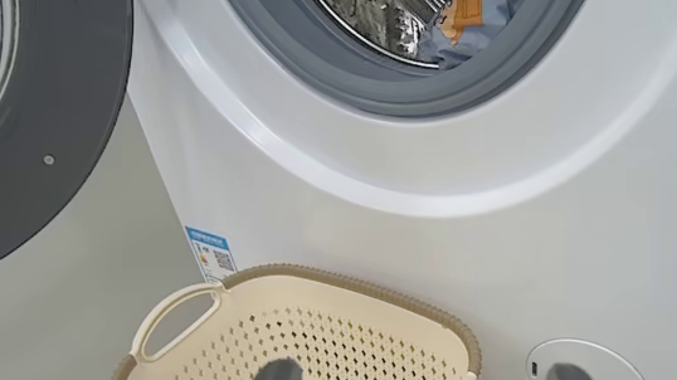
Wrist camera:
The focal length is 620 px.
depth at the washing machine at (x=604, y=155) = 14.6 inches.
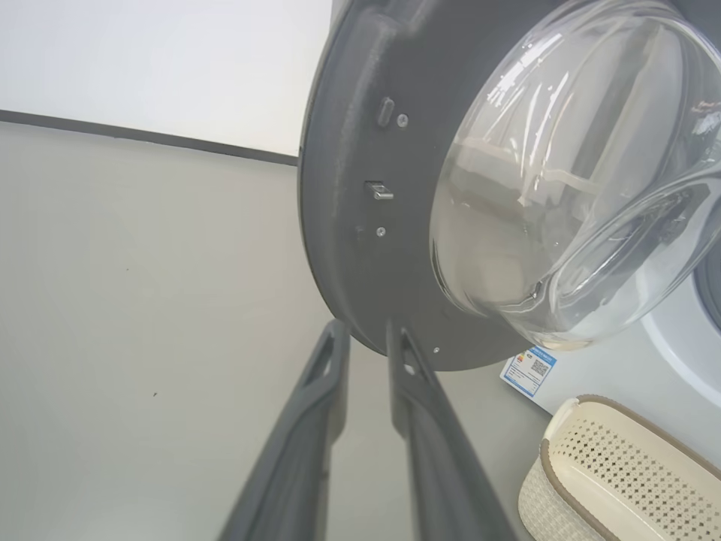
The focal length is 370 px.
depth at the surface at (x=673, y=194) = 9.7 inches.
